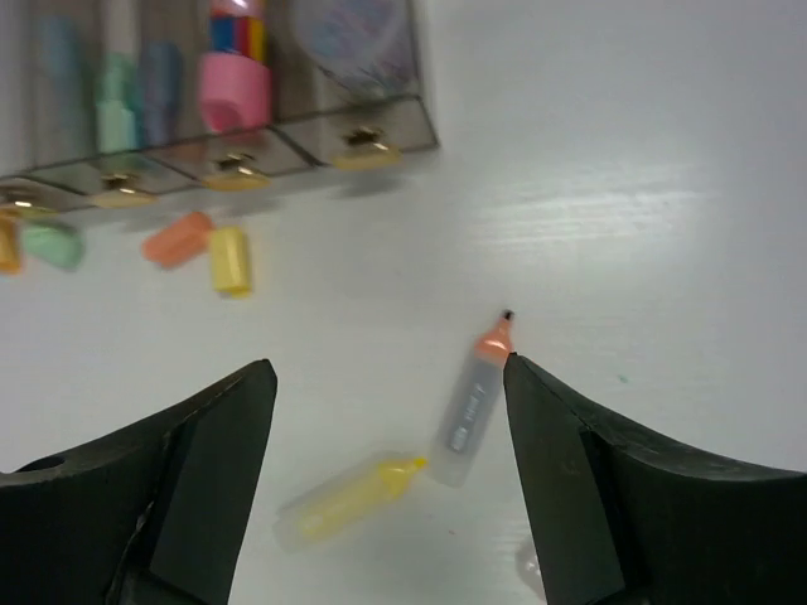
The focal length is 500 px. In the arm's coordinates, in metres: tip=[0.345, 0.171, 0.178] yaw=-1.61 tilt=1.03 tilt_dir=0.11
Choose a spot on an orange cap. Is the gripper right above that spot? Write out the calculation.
Orange cap: pixel (172, 246)
Spot straight below the gripper: (459, 373)
Error right in the picture: about -0.182 m
Error up in the picture: about 0.083 m
Picture right, in the arm's axes = (cos(yaw), sin(yaw)) = (cos(-1.61), sin(-1.61)) = (-0.039, -0.999)
Picture up, in the arm's axes = (-sin(yaw), cos(yaw)) = (0.999, -0.039)
Move = error right * picture right + error up * picture up = -0.182 * (-0.039, -0.999) + 0.083 * (0.999, -0.039) = (0.090, 0.179) m
Goal = tip + move = (0.345, 0.171) + (0.090, 0.179) = (0.435, 0.350) m
Length of the move = sqrt(0.090^2 + 0.179^2) = 0.200 m
Lined up (within 0.02 m)? 0.200 >= 0.02, so no
